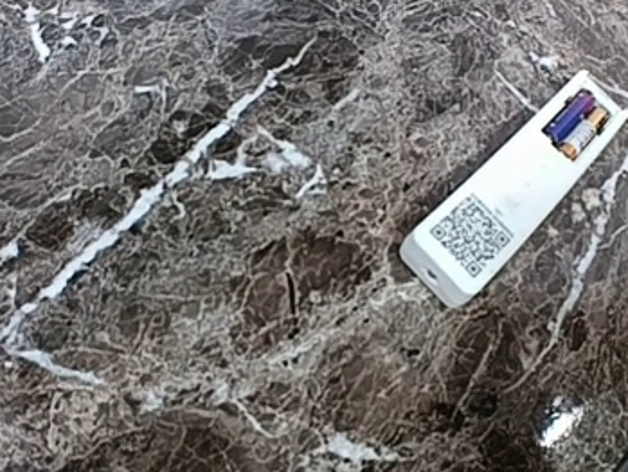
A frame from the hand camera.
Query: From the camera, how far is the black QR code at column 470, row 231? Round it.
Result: 23 centimetres
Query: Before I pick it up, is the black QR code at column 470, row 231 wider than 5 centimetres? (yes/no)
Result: no
